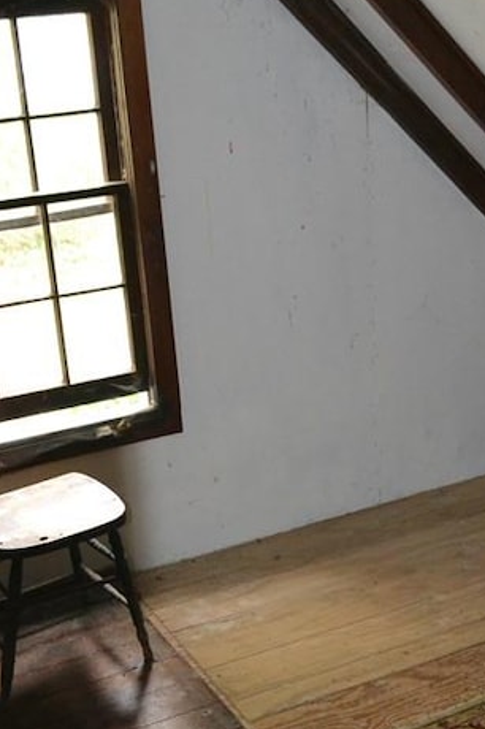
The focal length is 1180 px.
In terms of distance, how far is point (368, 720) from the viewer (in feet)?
9.99

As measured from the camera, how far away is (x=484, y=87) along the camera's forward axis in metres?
3.58

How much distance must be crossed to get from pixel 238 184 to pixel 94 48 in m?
0.60

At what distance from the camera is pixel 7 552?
3122mm

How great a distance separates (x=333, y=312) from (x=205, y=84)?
2.92ft

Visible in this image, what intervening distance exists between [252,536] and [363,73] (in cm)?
161

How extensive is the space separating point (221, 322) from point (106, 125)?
2.35 feet

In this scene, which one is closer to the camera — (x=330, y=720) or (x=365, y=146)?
(x=330, y=720)

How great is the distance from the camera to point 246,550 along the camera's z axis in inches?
161

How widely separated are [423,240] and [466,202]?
21 cm

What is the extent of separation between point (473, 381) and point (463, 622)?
3.94 feet

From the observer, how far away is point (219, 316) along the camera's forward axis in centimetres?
391

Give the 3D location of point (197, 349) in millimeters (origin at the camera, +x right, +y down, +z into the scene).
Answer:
(-147, -46, 3903)

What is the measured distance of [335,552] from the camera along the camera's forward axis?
4025 mm

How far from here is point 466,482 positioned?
4.52 m

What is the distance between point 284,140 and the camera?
3895 mm

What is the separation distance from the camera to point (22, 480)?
12.2ft

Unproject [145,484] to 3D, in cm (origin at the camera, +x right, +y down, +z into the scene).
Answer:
(-32, 40, 391)

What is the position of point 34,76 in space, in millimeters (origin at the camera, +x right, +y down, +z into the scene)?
(-597, -820, 3525)

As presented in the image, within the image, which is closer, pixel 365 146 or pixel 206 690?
pixel 206 690
